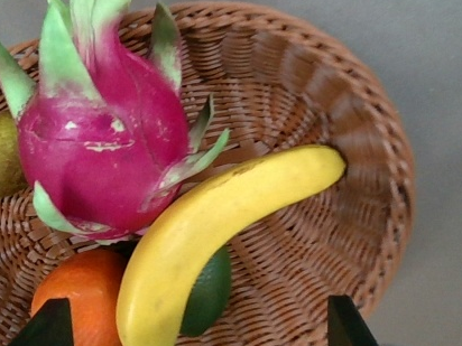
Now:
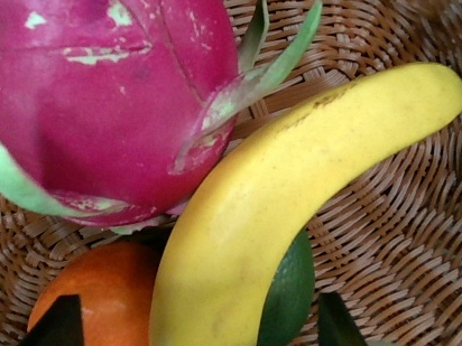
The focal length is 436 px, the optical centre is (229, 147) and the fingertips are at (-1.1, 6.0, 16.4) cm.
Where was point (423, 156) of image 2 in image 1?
[317, 205]
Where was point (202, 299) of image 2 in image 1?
[150, 289]
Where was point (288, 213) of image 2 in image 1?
[208, 240]
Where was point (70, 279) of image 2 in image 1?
[64, 272]
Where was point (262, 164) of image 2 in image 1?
[195, 209]
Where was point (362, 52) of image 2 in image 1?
[280, 131]
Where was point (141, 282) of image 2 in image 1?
[113, 277]
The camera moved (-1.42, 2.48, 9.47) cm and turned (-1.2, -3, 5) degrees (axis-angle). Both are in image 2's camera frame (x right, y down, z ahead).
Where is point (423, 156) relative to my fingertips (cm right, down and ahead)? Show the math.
Same point in image 1: (317, 205)
Lens distortion: small
Without the rotation = (317, 205) rotated by (1.2, 3, -5) degrees = (345, 187)
Shift in x = 345 - 423 = -78 px
Pixels from centre = 345 - 229 = 116 px
Depth = (focal length * move right - pixels from centre * move ahead) / shift = (436 * (-1.42) - 116 * 9.47) / (-78) = (-619.12 - 1098.52) / (-78) = -1717.64 / (-78) = 22.0 cm
Right of the camera = (x - centre x) * depth / focal length = (423 - 229) * 22.0 / 436 = 9.8 cm
Down from the camera = (y - centre y) * depth / focal length = (156 - 147) * 22.0 / 436 = 0.5 cm
From the fingertips = (right, down, depth) - fingertips = (9.8, 0.5, 22.0) - (-1.1, 6.0, 16.4) = (10.9, -5.5, 5.6) cm
Between the fingers? no
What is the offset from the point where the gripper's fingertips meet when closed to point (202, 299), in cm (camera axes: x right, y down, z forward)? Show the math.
Same point in image 1: (150, 289)
Lens distortion: small
Without the rotation = (150, 289) rotated by (1.2, 3, -5) degrees = (186, 283)
Shift in x = 186 - 202 = -16 px
Pixels from centre = 186 - 229 = -43 px
Depth = (focal length * move right - pixels from centre * move ahead) / shift = (436 * (-1.42) - (-43) * 9.47) / (-16) = (-619.12 - (-407.21)) / (-16) = -211.91 / (-16) = 13.2 cm
Right of the camera = (x - centre x) * depth / focal length = (202 - 229) * 13.2 / 436 = -0.8 cm
Down from the camera = (y - centre y) * depth / focal length = (299 - 147) * 13.2 / 436 = 4.6 cm
From the fingertips = (right, down, depth) - fingertips = (-0.8, 4.6, 13.2) - (-1.1, 6.0, 16.4) = (0.3, -1.4, -3.2) cm
Between the fingers? maybe
